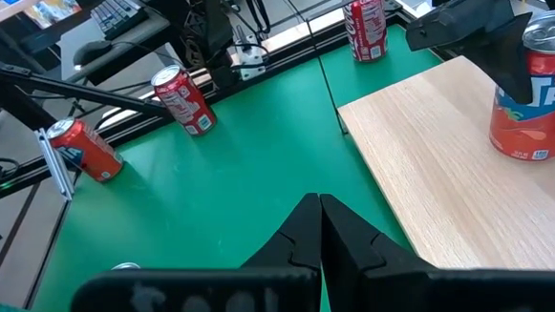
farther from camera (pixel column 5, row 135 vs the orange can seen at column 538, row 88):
pixel column 5, row 135
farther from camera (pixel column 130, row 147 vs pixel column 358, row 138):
pixel column 130, row 147
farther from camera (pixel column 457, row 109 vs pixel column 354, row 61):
pixel column 354, row 61
